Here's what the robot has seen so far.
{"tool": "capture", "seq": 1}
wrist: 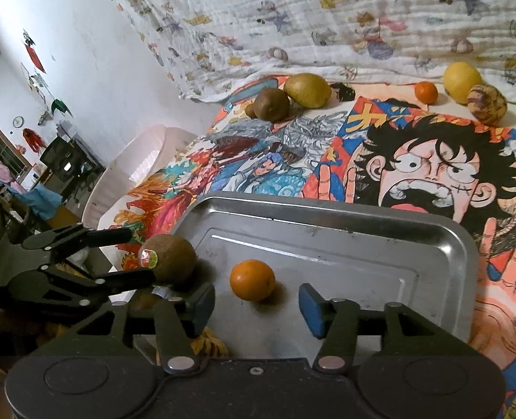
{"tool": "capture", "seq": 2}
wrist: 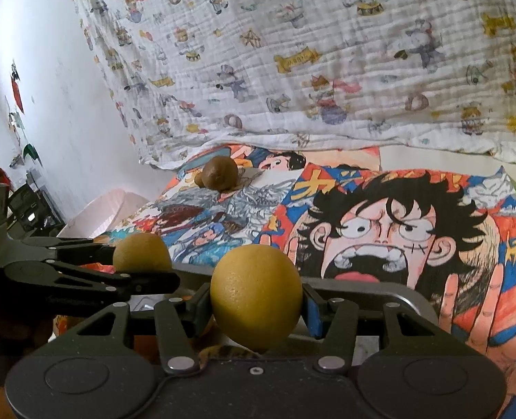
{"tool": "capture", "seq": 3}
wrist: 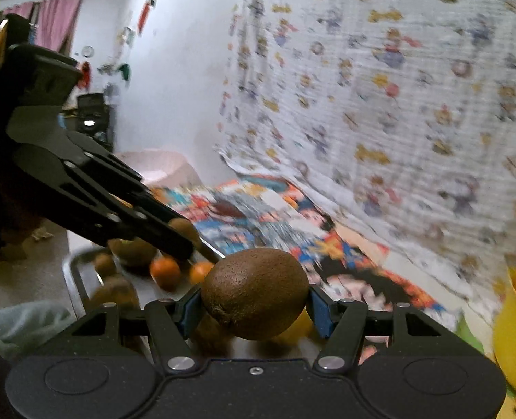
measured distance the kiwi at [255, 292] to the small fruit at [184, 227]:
10.3 centimetres
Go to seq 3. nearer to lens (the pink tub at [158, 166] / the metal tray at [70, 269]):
the metal tray
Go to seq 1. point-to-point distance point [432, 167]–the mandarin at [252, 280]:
19.8 centimetres
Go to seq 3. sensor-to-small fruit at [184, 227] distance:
19.6 centimetres
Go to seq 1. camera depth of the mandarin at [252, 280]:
18.2 centimetres
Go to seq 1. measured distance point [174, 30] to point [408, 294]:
67.6 centimetres
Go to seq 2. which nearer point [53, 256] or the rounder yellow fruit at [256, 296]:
the rounder yellow fruit at [256, 296]
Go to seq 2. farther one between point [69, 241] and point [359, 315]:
point [69, 241]
